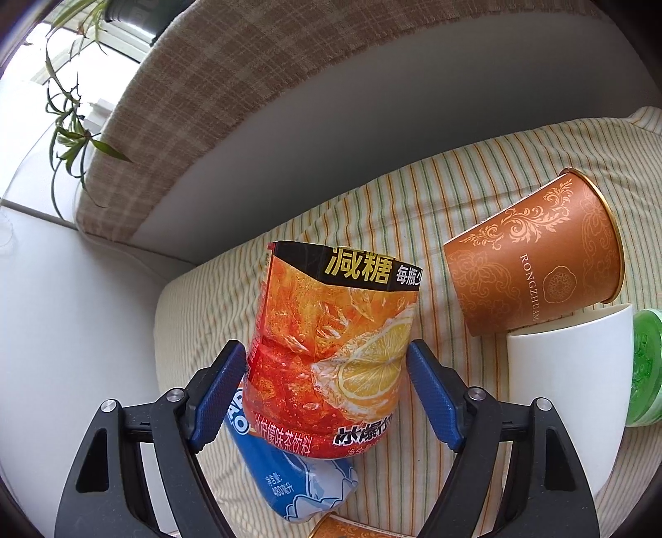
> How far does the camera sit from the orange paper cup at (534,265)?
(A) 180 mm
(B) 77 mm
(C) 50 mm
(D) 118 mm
(B) 77 mm
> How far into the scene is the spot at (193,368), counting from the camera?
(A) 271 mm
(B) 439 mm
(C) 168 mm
(A) 271 mm
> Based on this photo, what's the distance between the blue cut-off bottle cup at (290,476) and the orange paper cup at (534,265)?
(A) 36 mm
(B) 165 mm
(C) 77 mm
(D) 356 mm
(B) 165 mm
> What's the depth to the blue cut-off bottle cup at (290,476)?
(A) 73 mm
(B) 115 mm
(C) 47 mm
(B) 115 mm
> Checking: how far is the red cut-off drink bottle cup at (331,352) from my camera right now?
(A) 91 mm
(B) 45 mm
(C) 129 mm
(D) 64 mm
(A) 91 mm
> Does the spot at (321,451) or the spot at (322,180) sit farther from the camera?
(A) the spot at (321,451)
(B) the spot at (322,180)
(B) the spot at (322,180)
